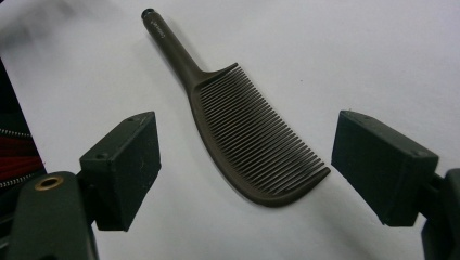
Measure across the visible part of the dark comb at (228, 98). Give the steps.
True size ≈ 5.1 cm
Edges: (198, 126), (249, 81)
Size in the image = √((249 − 198)² + (126 − 81)²) = 68 px
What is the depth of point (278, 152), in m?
0.147
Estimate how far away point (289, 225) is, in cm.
12.5
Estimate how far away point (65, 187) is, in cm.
6.3
